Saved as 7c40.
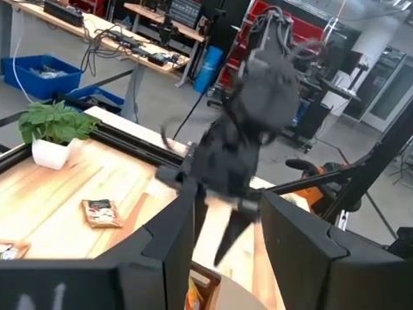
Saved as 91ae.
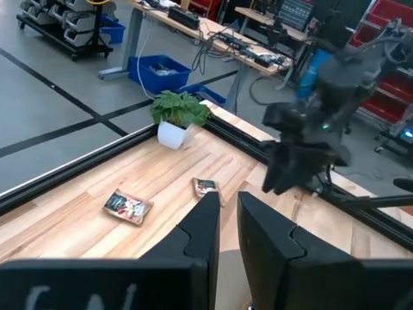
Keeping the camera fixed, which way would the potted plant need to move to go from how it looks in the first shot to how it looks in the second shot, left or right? right
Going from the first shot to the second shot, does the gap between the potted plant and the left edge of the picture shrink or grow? grow
